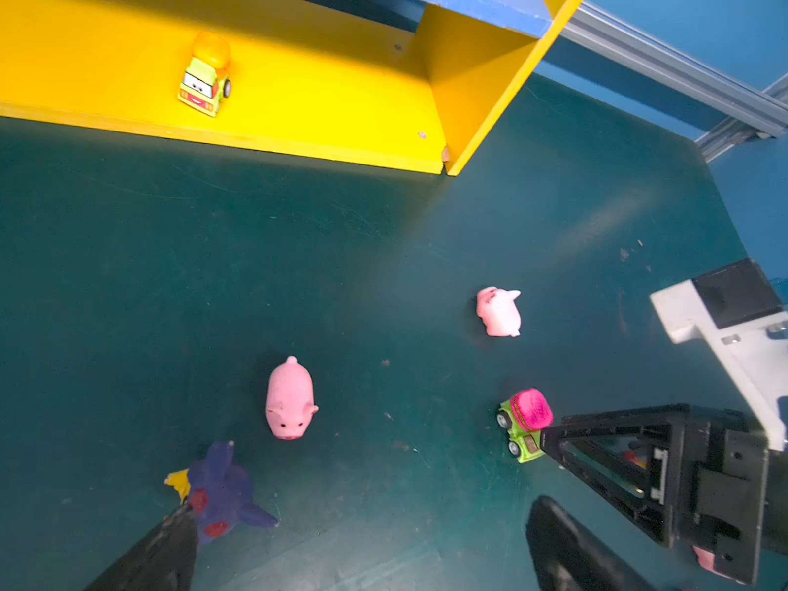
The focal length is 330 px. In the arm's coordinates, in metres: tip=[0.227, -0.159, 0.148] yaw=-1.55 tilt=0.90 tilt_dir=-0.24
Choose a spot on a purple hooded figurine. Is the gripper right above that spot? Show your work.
Purple hooded figurine: pixel (222, 491)
Spot straight below the gripper: (289, 494)
Error right in the image: about -0.039 m
Error up in the image: about 0.004 m
Image right, in the arm's axes = (cos(yaw), sin(yaw)) = (cos(-1.55), sin(-1.55)) = (0.021, -1.000)
Image up, in the arm's axes = (-sin(yaw), cos(yaw)) = (1.000, 0.021)
Move = error right * image right + error up * image up = -0.039 * (0.021, -1.000) + 0.004 * (1.000, 0.021) = (0.003, 0.039) m
New position = tip + move = (0.227, -0.159) + (0.003, 0.039) = (0.230, -0.120) m
Distance to move = sqrt(0.003^2 + 0.039^2) = 0.039 m
Lined up (within 0.02 m)? 0.039 >= 0.02, so no
